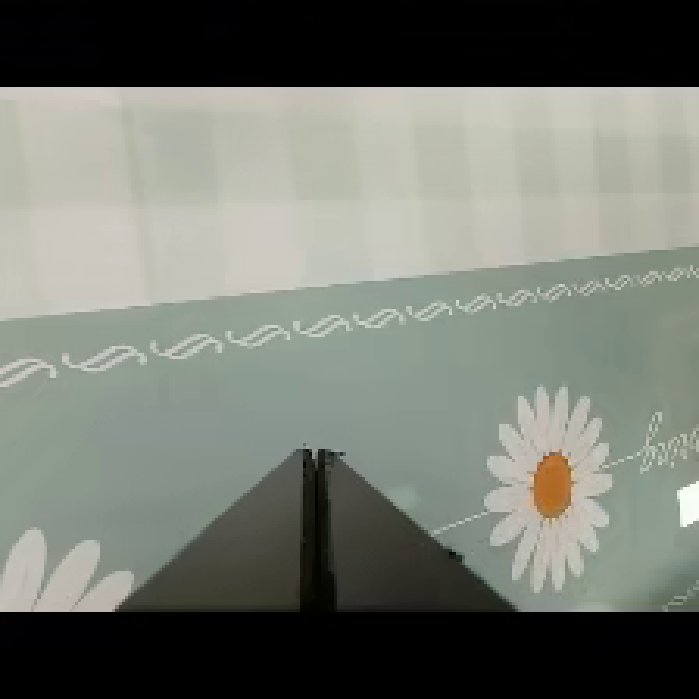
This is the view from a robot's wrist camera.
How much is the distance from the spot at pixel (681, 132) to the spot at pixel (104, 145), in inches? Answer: 16.9 in
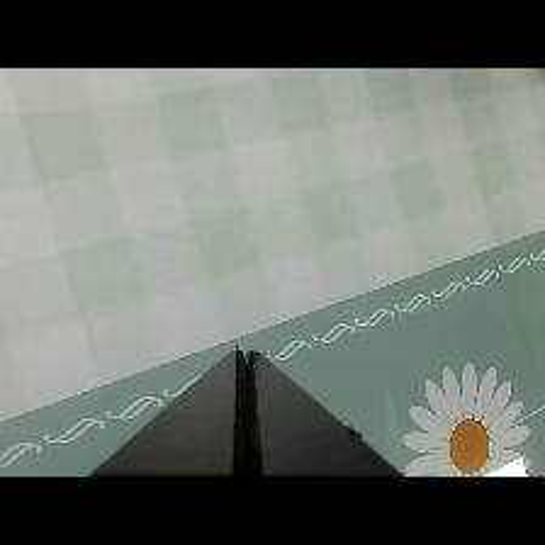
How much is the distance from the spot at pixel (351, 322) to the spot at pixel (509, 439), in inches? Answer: 6.8 in
